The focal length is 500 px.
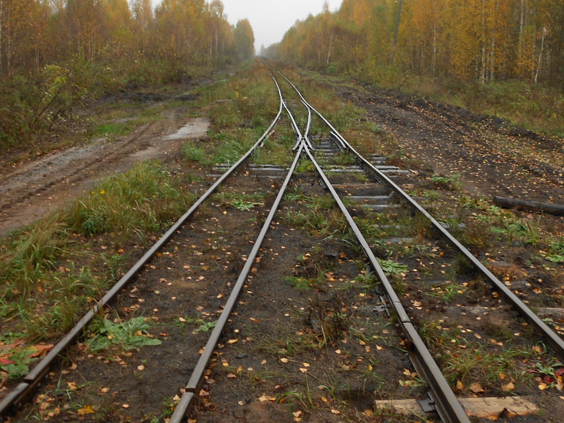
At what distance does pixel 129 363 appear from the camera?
409 centimetres

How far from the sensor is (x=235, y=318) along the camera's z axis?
4.72 metres

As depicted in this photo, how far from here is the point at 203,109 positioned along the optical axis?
21.2m

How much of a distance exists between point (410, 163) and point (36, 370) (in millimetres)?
8853

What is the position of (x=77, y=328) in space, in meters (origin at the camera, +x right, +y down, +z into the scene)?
(-1.68, 0.95, 4.27)

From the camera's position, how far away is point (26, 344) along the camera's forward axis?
4.35 meters

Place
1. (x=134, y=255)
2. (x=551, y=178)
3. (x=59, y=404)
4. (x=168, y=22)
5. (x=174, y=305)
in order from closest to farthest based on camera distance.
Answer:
(x=59, y=404) < (x=174, y=305) < (x=134, y=255) < (x=551, y=178) < (x=168, y=22)

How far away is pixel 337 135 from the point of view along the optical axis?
13.7m

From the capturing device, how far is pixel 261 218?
24.6 ft

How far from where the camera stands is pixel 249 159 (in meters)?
11.2

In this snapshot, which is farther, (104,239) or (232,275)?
(104,239)

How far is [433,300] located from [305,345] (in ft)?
4.95

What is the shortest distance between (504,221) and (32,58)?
96.5 ft

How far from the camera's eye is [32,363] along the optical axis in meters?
4.01

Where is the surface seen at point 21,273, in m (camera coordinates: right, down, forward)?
(-2.83, 0.65, 5.61)

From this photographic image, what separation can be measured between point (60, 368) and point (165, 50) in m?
35.0

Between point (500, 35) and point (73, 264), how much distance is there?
92.0 ft

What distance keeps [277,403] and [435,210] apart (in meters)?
4.88

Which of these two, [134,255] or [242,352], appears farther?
[134,255]

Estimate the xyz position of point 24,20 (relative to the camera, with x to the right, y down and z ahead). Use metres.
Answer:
(-11.09, -8.25, 21.13)

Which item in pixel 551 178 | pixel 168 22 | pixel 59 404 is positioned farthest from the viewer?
pixel 168 22

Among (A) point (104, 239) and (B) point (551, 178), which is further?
(B) point (551, 178)

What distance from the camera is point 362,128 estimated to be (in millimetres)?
15769
